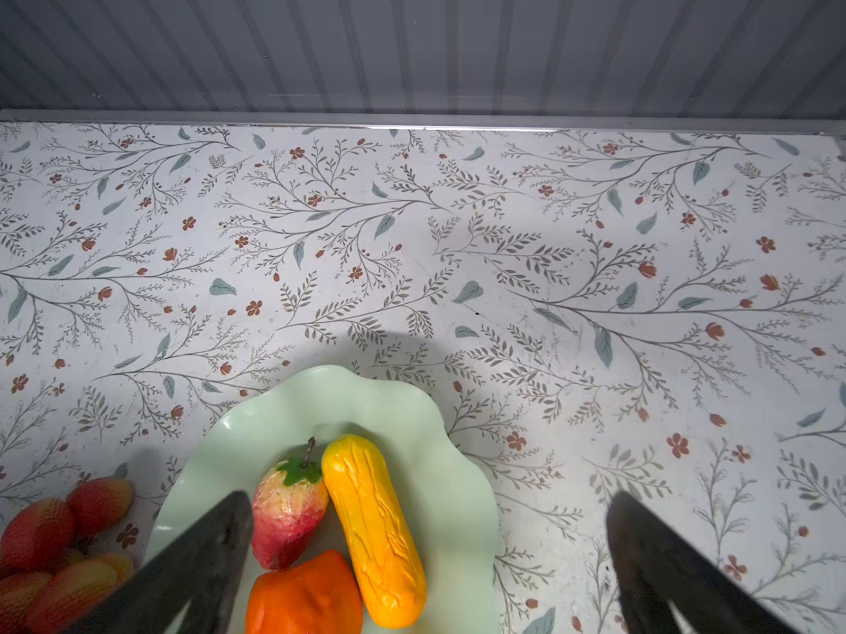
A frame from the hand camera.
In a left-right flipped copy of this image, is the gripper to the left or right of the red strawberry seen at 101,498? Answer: left
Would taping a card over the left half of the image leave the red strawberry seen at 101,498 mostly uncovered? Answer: no
